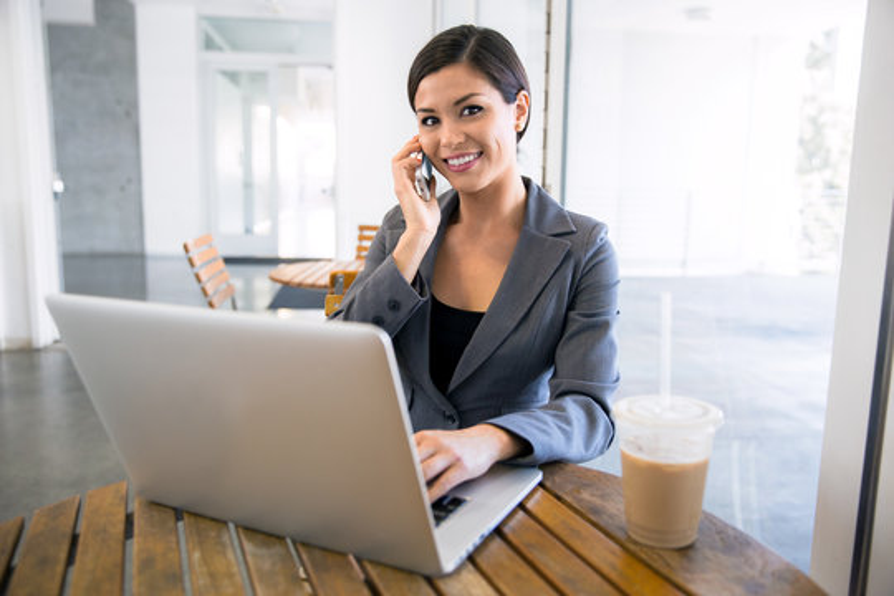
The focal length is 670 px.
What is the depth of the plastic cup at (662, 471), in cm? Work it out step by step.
Edges: (666, 394), (666, 548)
Real size: about 17.1 cm
Size in the image = 548 - 394 = 154 px
Depth = focal length * real size / size in the image = 670 * 17.1 / 154 = 74.4 cm
